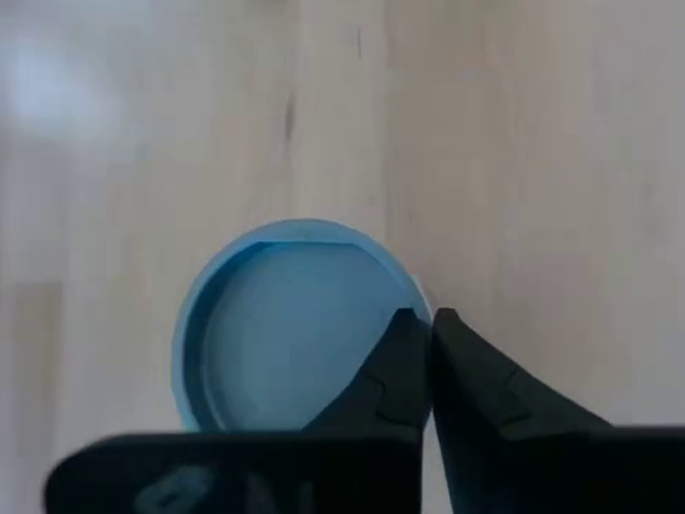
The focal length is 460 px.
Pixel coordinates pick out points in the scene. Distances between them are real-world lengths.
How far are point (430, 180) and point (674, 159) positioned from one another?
102mm

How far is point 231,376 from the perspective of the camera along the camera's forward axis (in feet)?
0.392

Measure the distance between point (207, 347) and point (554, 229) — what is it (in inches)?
5.87

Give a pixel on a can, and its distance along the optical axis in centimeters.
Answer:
(300, 321), 11.6 centimeters

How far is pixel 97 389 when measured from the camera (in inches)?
10.22

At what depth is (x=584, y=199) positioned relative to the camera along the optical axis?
190mm

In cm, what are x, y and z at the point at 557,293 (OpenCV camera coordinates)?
(9.2, 1.5, 19.0)

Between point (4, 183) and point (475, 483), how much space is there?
0.328m

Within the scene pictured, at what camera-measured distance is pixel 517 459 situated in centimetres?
5.4

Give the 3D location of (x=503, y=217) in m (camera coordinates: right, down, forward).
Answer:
(0.072, -0.017, 0.200)

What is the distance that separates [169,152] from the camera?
259 millimetres

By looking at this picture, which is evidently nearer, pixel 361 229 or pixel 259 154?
pixel 361 229

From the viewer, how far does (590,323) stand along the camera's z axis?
18.5cm

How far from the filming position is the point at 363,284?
0.370 ft

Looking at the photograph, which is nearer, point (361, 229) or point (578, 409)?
point (578, 409)

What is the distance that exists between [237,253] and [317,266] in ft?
0.067

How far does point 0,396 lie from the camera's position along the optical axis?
281 mm

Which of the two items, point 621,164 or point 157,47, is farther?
point 157,47
